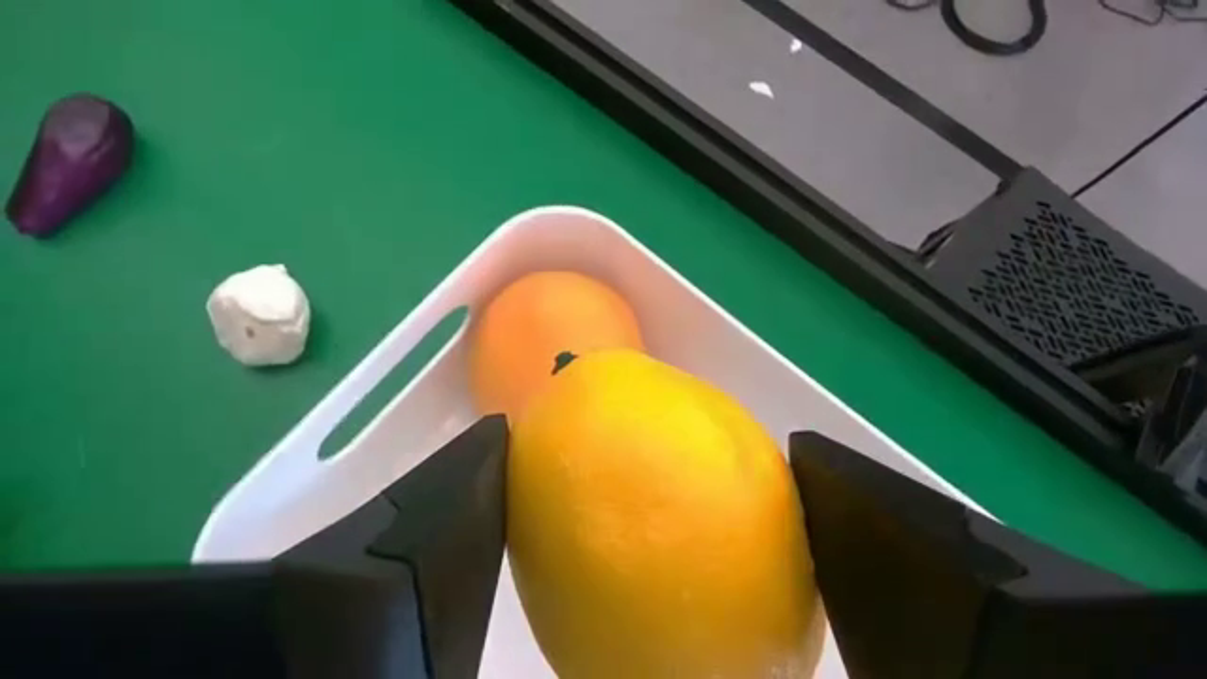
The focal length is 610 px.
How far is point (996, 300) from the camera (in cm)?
26.1
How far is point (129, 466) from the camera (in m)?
0.21
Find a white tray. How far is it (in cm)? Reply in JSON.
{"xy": [298, 491], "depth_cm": 14.9}
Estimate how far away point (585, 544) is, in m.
0.08
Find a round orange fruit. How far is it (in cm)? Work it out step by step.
Pixel: (555, 314)
Opposite edges: (470, 375), (617, 293)
Apparent span = sqrt((617 - 470)**2 + (375 - 293)**2) = 168 px
Actual span ~ 4.8 cm
Depth = focal length * actual span / apparent span = 610 * 4.8 / 168 = 17.4 cm
